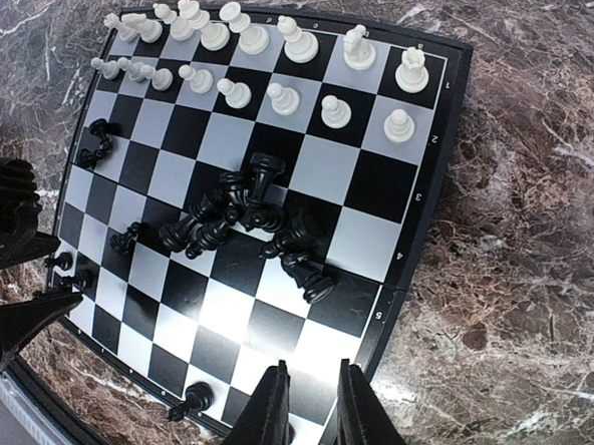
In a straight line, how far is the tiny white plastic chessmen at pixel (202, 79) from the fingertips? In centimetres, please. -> 17.8 cm.
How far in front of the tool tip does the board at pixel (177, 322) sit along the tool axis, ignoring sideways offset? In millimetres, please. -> 88 mm.
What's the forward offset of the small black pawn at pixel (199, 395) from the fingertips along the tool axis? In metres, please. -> 0.056 m.
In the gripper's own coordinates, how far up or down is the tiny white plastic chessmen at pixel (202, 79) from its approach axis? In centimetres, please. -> 7.3 cm up.
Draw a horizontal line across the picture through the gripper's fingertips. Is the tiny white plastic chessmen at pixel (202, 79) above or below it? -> Above.
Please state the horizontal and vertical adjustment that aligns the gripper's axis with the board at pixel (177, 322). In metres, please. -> 0.088 m to the left / 0.068 m down.
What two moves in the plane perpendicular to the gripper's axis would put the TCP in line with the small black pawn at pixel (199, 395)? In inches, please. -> 2.9 in to the left / 4.1 in down.
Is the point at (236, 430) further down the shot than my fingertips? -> Yes.
